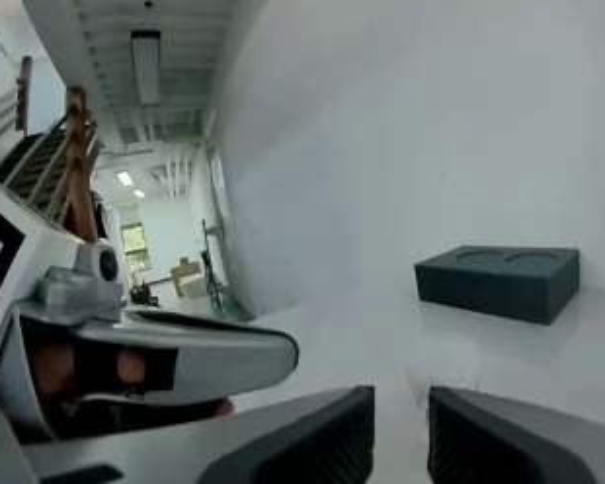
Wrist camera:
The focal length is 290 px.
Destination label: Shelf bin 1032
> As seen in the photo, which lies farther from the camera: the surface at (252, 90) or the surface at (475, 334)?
the surface at (252, 90)
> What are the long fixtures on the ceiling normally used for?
They are used to light the room.
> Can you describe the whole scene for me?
Two dark ridged gripper tips reach in from the bottom edge, and a grey and white mechanical device is on the left. On the right, a dark block with two circular recesses in its top rests on a white surface against a white wall. Behind, a bright room stretches back with ceiling lights, a wooden-posted railing and a window.
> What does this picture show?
A dark rectangular block with two round recesses on top sits on a white surface beside a white wall, with gripper parts in the foreground and a long room behind.
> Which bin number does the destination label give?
Bin 1032
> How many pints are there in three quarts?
Six pints
